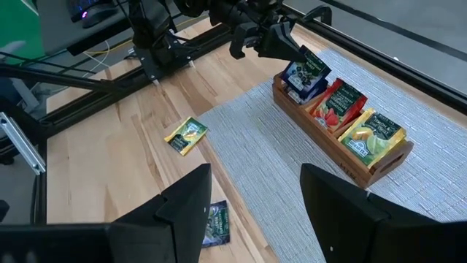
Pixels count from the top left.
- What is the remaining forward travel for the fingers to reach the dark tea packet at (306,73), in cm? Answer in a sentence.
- The forward distance from the fingertips along the tool axis to the dark tea packet at (306,73) is 32.8 cm.
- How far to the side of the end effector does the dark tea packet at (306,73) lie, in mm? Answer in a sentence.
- The side offset from the fingertips to the dark tea packet at (306,73) works out to 112 mm right.
